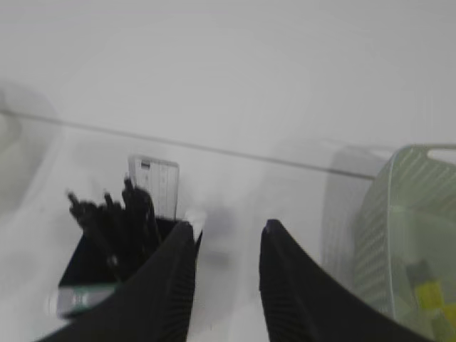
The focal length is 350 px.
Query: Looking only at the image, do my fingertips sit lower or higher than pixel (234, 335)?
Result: Higher.
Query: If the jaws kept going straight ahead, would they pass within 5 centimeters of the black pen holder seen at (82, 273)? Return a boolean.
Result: False
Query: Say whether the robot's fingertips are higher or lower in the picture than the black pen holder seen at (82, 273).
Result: Higher.
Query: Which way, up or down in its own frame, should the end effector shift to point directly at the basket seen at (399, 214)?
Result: Down.
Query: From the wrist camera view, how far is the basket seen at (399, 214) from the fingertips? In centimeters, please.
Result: 31 centimeters.
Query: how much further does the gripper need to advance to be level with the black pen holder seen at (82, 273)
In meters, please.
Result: 0.07 meters.
